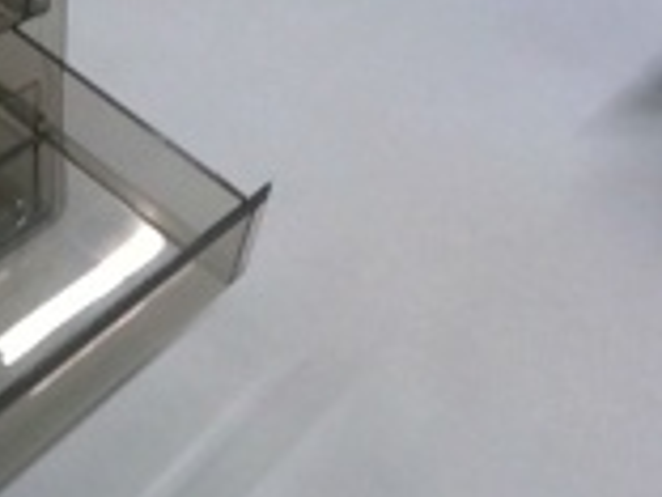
- What's the distance between the spot at (201, 36) and the spot at (167, 10)?
(A) 1.9 centimetres
(B) 0.9 centimetres
- A
- what depth is the spot at (549, 78) at
(A) 16.7 centimetres
(B) 36.0 centimetres
(C) 77.9 centimetres
- B
- Please report the distance between the lens and the spot at (320, 201).
(A) 77.4 centimetres
(B) 126.9 centimetres
(C) 47.2 centimetres
(D) 28.8 centimetres
- D
- the spot at (324, 346) or the spot at (167, 10) nearer to camera
(A) the spot at (324, 346)
(B) the spot at (167, 10)
- A
